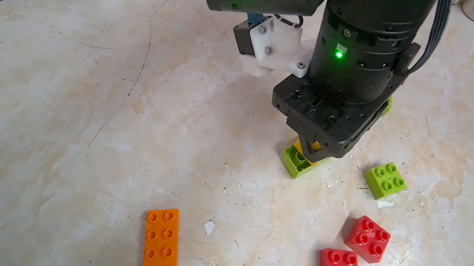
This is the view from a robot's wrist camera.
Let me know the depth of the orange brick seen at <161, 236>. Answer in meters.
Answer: About 0.256 m
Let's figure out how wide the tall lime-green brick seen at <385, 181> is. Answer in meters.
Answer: About 0.037 m
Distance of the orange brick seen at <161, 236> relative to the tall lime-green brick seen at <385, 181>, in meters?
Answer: About 0.251 m
